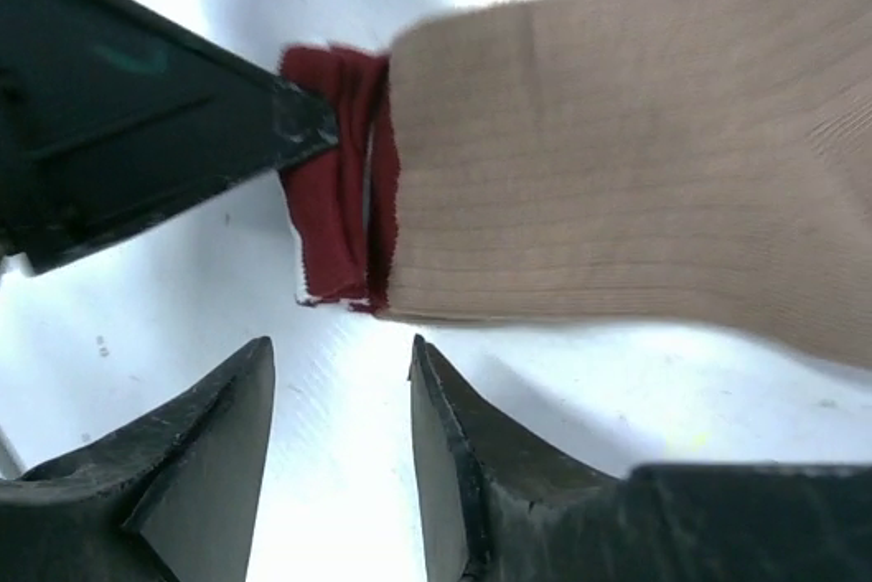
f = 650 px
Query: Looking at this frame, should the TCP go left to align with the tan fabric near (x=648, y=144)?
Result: Nope
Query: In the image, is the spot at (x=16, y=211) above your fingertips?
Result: Yep.
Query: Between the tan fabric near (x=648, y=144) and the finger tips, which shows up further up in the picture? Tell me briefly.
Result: In the picture, the tan fabric near (x=648, y=144) appears further up.
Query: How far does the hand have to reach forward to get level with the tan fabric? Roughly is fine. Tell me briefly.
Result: 4 centimeters in the pointing direction.
